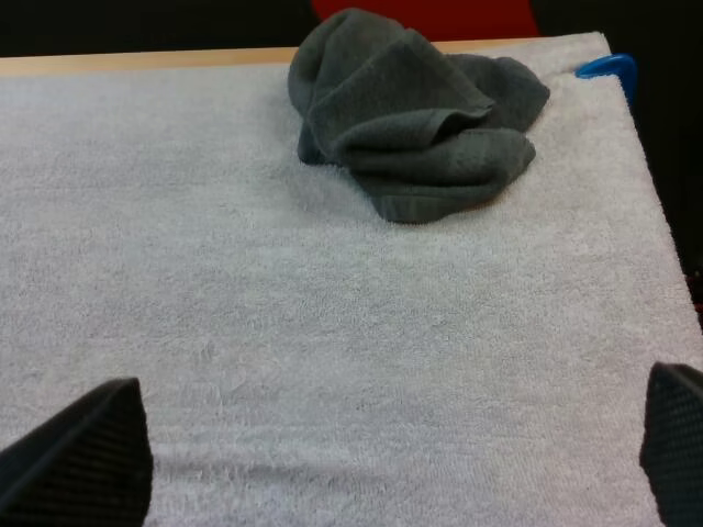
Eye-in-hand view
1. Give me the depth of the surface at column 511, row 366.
Approximately 387 mm
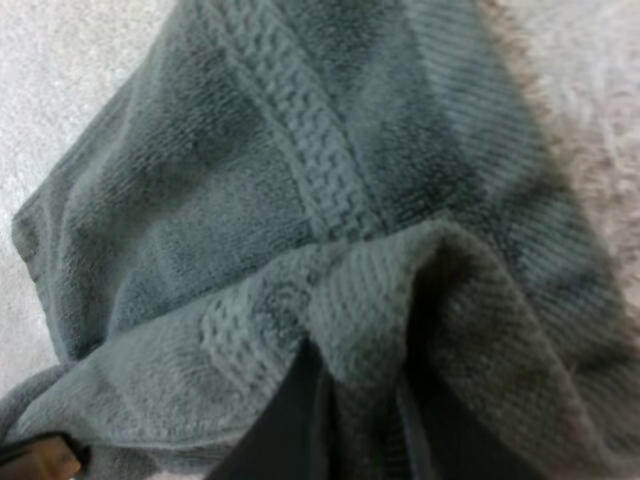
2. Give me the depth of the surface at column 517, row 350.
Approximately 108 mm
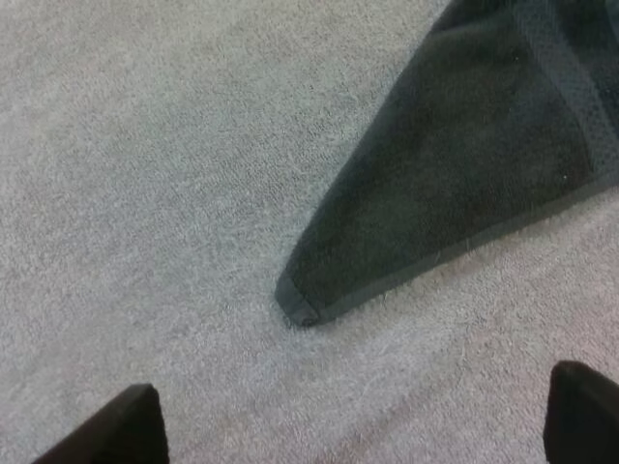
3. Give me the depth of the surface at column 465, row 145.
Approximately 288 mm
